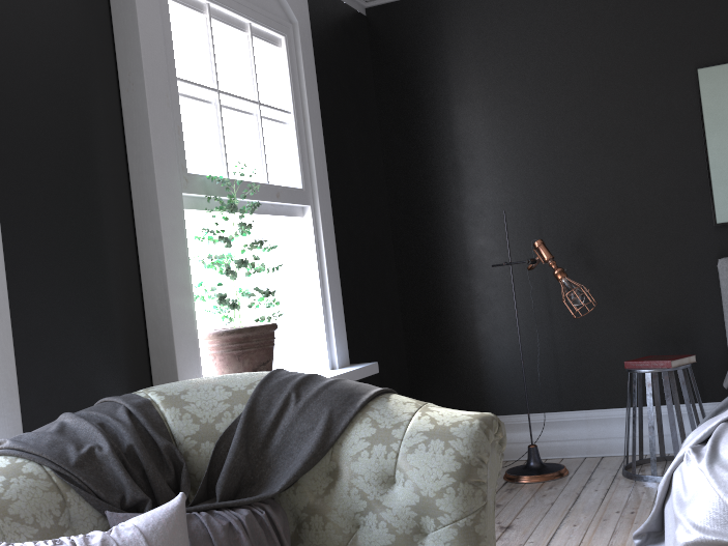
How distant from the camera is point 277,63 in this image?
536 centimetres

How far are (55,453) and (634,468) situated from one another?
4.06 metres

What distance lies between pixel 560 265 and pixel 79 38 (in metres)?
3.87

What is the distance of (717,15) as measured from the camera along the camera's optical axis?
6124 mm

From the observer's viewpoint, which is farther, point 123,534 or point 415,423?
point 415,423

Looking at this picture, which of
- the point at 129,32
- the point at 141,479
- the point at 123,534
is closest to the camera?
the point at 123,534

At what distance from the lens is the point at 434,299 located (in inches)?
273

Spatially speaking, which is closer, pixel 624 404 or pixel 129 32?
pixel 129 32

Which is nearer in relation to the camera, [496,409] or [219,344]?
[219,344]

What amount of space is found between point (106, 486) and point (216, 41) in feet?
9.22

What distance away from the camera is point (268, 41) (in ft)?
17.4

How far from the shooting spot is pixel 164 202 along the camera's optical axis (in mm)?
4036

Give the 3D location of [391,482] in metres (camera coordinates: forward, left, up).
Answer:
(2.73, -0.08, -0.62)

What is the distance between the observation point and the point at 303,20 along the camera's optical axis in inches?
222

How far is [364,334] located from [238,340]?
211cm

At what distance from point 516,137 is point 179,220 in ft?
10.7

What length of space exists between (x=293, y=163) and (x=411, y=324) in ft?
6.75

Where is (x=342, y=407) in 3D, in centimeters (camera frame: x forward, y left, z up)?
(284, 7, -42)

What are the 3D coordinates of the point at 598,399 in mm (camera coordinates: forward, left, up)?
(6488, -1665, -898)

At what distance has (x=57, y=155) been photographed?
364 centimetres

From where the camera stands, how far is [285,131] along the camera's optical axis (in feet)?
17.6

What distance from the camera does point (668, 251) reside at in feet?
20.6

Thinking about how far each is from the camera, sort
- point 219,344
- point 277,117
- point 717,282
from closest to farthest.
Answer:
1. point 219,344
2. point 277,117
3. point 717,282
